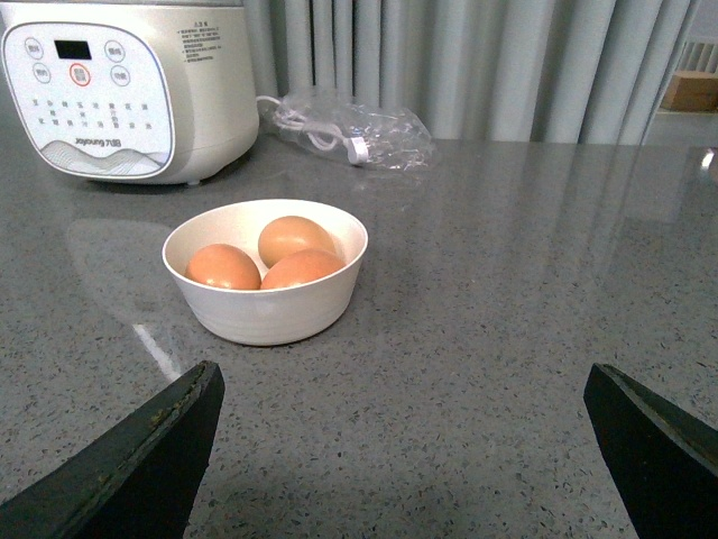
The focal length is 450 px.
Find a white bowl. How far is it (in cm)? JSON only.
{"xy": [283, 314], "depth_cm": 23.0}
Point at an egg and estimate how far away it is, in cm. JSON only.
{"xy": [220, 264], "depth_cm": 24.9}
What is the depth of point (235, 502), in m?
0.17
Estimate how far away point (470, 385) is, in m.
0.23
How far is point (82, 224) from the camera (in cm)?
38.4
